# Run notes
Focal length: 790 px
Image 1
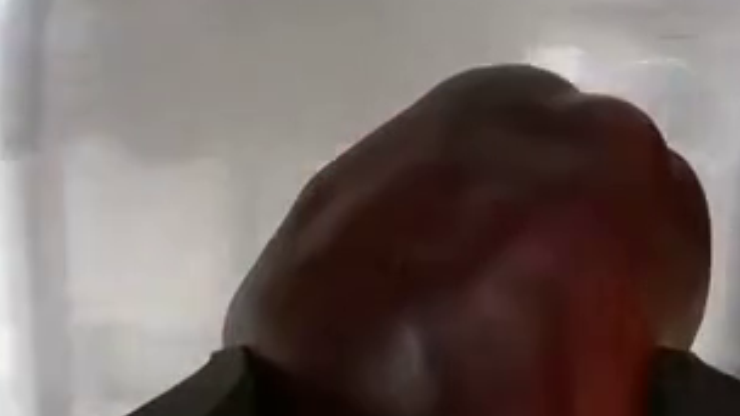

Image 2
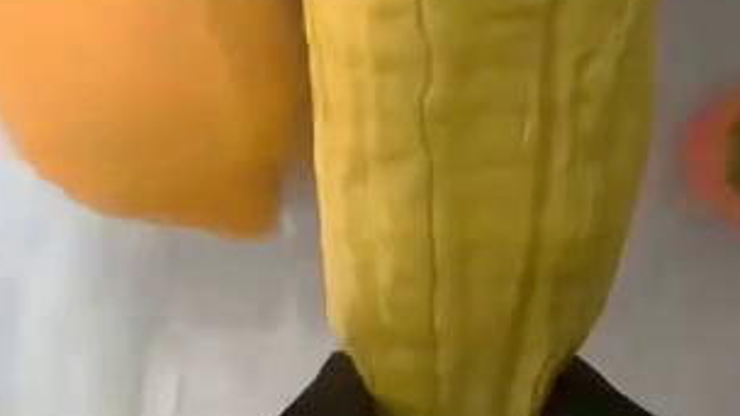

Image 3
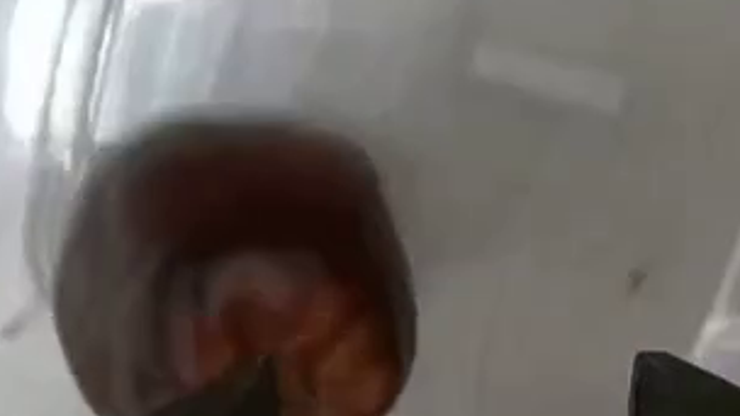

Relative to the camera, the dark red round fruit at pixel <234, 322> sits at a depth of 0.131 m.
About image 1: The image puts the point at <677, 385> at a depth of 0.094 m.
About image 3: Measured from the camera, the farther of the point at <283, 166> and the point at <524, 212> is the point at <524, 212>.
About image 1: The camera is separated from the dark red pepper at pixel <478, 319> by 0.091 m.
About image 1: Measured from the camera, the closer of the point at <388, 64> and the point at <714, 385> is the point at <714, 385>.
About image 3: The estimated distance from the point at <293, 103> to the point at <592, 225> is 0.082 m.
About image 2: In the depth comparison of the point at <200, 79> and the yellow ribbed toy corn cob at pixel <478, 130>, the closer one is the yellow ribbed toy corn cob at pixel <478, 130>.
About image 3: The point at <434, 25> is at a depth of 0.190 m.
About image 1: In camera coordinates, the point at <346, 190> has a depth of 0.106 m.
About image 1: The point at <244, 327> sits 0.109 m from the camera.
